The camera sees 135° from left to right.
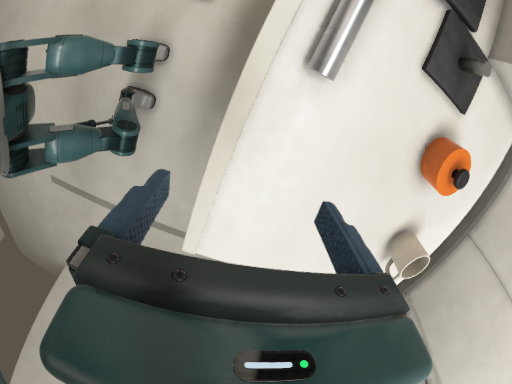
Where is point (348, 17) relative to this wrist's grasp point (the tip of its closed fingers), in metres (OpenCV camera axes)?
(0.108, -0.196, 0.017)

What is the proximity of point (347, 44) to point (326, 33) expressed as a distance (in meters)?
0.027

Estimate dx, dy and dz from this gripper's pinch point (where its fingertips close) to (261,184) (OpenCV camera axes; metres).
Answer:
(0.015, -0.016, 0.184)

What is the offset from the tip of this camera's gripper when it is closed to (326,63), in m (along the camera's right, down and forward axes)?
(0.084, -0.146, 0.049)

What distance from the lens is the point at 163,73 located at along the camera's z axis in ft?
2.955

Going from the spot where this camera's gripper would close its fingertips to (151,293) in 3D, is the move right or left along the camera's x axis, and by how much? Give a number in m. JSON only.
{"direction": "left", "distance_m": 0.020}

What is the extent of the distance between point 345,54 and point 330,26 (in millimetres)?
37

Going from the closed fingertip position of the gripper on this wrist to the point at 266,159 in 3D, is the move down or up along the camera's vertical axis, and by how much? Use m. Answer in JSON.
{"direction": "up", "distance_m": 0.051}

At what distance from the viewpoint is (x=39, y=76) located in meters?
0.272

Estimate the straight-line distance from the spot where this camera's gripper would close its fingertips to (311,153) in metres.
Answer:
0.186

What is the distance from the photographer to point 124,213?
0.288ft

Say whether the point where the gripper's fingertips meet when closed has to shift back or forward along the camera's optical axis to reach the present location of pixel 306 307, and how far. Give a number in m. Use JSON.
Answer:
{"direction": "back", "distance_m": 0.098}

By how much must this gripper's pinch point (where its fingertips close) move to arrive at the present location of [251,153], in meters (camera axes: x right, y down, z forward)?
(0.000, -0.059, 0.155)

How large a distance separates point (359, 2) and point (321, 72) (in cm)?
10.3

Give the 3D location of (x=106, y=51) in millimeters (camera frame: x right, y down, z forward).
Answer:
(-382, -359, 381)

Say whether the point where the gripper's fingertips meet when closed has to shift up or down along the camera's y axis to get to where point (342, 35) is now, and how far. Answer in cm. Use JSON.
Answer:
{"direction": "up", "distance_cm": 17.6}

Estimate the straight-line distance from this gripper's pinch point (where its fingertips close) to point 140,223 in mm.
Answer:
76

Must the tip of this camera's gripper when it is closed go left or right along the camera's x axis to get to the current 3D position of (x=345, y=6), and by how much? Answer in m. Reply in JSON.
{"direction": "right", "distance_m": 0.106}

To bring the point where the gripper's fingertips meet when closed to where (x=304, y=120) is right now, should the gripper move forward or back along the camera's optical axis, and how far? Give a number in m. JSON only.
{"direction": "forward", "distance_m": 0.127}

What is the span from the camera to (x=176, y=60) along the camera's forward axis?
34.19 inches
